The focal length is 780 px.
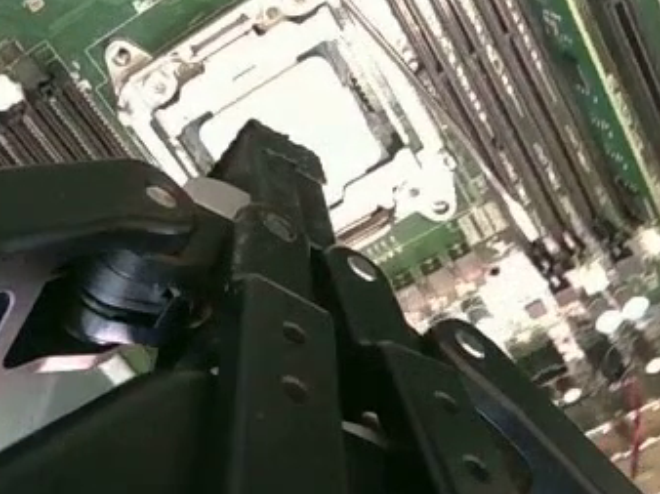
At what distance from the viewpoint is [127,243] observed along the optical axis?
0.106 metres

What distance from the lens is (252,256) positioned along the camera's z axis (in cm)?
11.5

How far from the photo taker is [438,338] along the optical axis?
0.125 meters

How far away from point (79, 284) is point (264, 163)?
56 mm

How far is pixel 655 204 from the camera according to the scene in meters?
0.229

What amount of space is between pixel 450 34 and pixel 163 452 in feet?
0.580

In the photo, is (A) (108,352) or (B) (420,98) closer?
(A) (108,352)

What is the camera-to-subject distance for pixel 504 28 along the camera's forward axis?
0.227m

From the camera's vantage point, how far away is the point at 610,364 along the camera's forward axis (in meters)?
0.282

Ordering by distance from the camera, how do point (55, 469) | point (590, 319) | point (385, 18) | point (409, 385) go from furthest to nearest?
point (590, 319)
point (385, 18)
point (409, 385)
point (55, 469)

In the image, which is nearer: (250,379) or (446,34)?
(250,379)

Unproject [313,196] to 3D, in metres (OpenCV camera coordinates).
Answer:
(-0.004, -0.010, 0.155)

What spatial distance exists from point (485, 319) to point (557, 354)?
31 millimetres

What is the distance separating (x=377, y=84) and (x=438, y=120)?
0.078ft

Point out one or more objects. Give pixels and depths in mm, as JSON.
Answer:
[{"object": "cpu", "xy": [284, 110], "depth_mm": 225}]

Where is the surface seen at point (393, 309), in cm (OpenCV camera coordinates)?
(1.0, 1.0, 12.8)

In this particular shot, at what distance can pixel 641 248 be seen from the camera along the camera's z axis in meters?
0.251

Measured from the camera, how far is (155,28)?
21.6cm
